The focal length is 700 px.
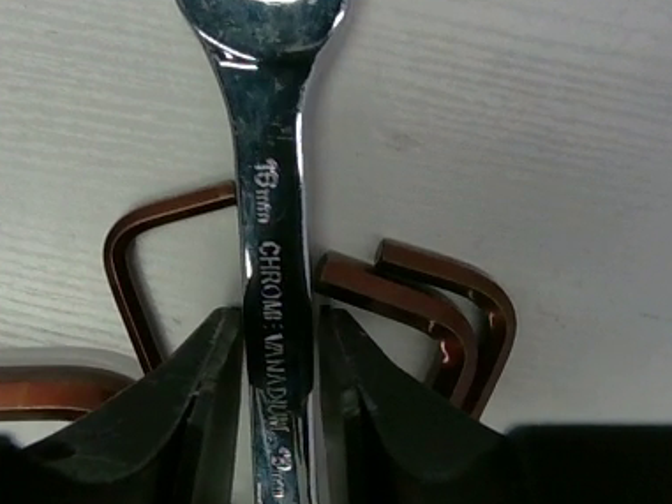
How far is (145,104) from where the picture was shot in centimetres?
13.2

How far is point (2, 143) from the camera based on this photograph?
13.3 cm

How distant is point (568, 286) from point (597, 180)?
23mm

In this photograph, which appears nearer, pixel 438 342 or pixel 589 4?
pixel 589 4

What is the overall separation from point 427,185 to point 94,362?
8.2 centimetres

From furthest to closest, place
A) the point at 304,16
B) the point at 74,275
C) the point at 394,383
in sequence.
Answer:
the point at 74,275 → the point at 304,16 → the point at 394,383

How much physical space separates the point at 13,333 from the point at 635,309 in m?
0.135

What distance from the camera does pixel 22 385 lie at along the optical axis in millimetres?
144

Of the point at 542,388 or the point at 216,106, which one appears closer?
the point at 216,106

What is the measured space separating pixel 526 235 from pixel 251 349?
6.1 centimetres

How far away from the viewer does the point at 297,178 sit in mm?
131

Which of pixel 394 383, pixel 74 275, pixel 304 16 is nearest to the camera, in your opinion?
pixel 394 383

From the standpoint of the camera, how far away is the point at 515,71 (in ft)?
0.442

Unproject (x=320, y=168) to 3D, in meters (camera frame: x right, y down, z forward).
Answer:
(-0.003, -0.017, 0.139)

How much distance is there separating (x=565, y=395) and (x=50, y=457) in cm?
12.4

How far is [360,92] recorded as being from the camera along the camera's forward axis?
134 millimetres

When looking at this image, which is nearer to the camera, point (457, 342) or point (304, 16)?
point (304, 16)

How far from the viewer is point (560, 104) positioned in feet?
0.452

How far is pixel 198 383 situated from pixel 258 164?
0.157ft

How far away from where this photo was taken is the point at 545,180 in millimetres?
143

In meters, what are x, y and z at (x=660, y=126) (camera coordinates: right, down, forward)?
(0.064, -0.025, 0.140)

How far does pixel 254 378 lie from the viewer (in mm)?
141

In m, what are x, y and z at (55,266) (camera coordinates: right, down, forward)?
(-0.059, 0.003, 0.143)
